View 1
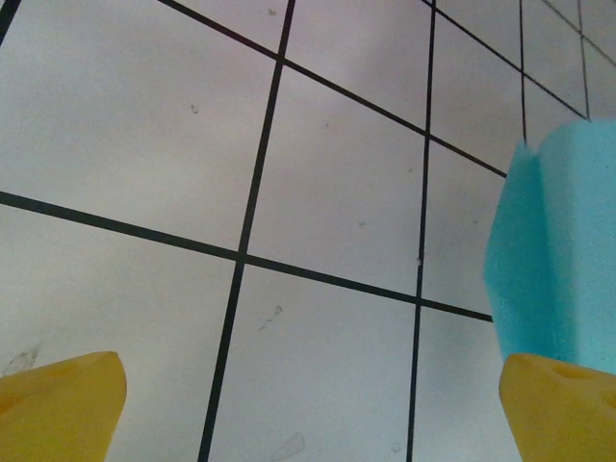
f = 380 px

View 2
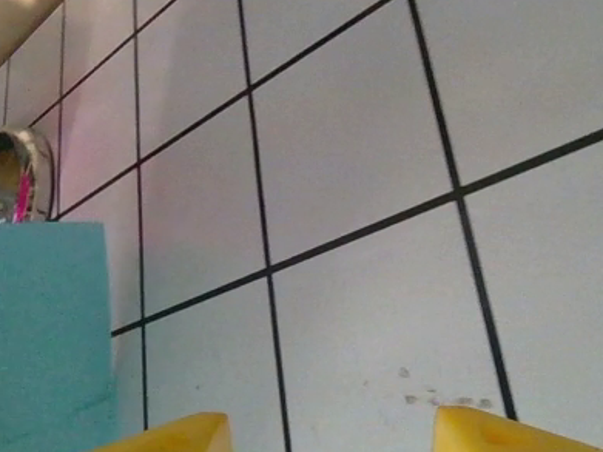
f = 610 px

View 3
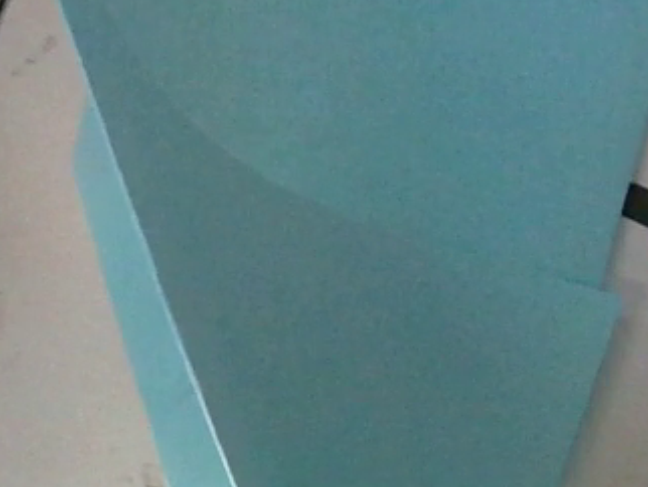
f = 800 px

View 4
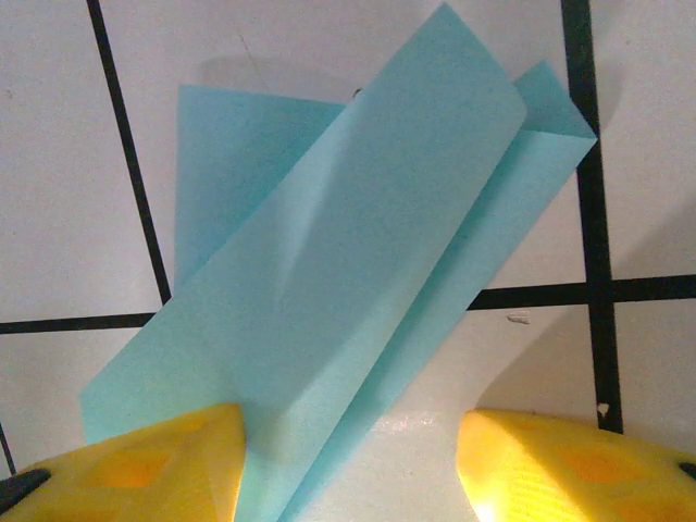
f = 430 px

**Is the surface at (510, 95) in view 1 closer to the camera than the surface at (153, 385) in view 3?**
No.

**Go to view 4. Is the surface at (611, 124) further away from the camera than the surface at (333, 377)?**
No.

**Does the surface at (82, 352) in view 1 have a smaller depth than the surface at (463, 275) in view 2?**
Yes.

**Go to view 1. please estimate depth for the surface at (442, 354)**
20.1 cm.

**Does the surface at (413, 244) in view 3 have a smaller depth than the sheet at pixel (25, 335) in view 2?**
Yes.

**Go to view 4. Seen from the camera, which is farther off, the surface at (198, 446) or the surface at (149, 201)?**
The surface at (149, 201).

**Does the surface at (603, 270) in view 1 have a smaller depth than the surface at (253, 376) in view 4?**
No.

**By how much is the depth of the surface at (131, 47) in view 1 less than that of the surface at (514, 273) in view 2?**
5.6 cm.

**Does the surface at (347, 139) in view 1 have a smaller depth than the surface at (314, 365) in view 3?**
No.

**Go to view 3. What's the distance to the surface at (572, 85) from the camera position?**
10.1 cm.

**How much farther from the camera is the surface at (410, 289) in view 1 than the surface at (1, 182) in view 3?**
4.1 cm.

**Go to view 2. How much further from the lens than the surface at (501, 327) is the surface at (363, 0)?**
7.4 cm.

